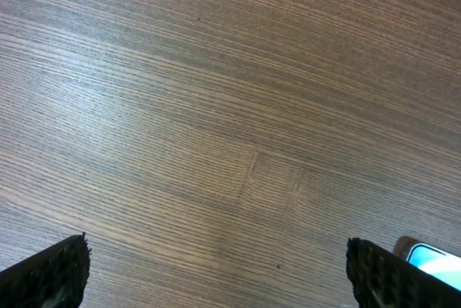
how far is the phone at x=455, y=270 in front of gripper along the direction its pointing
about 79 mm
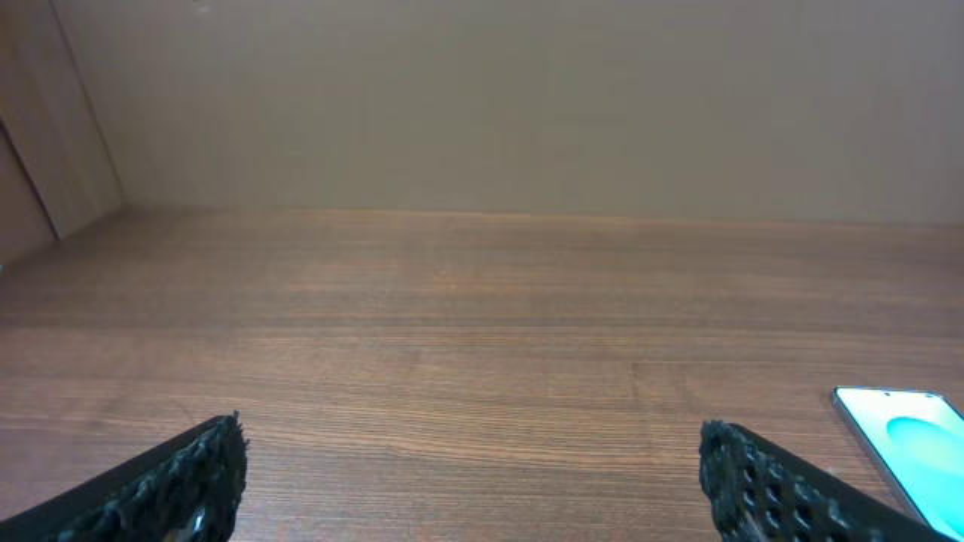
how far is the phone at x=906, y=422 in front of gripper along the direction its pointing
about 169 mm
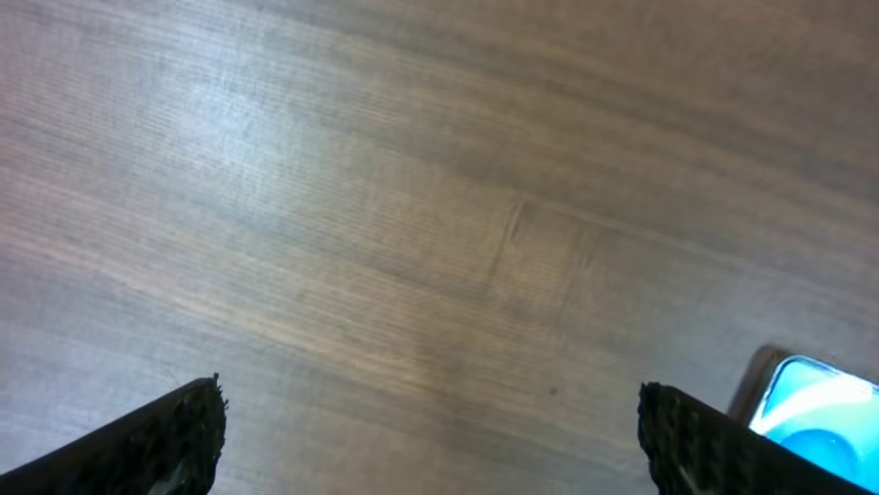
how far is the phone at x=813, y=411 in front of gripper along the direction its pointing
about 78 mm
